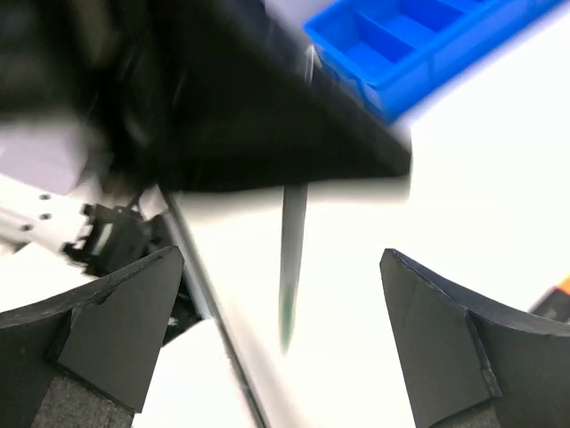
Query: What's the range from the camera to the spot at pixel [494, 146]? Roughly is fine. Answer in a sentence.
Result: The camera is separated from the spot at pixel [494, 146] by 42 centimetres.
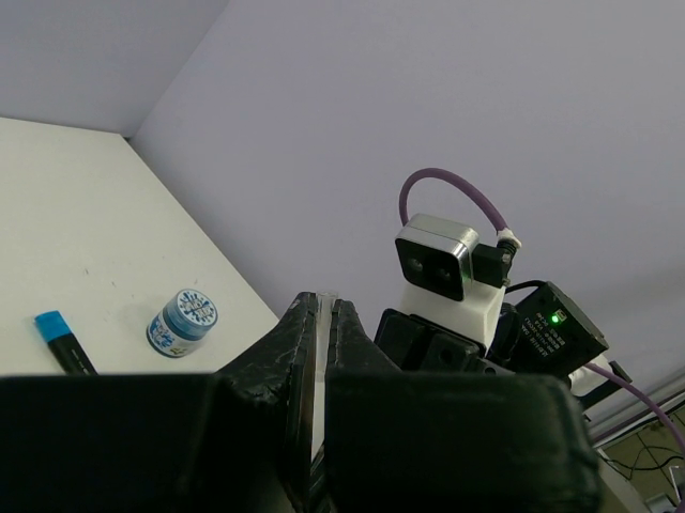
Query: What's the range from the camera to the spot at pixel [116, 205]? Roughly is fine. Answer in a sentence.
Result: The camera is separated from the spot at pixel [116, 205] by 68 centimetres.
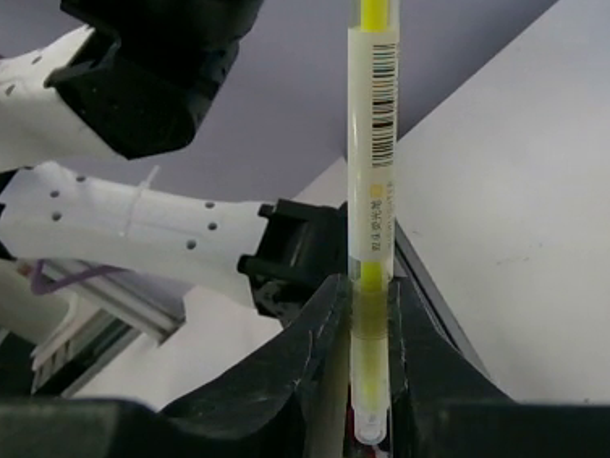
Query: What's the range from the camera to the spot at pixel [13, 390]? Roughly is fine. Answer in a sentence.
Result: The camera is separated from the spot at pixel [13, 390] by 145 centimetres.
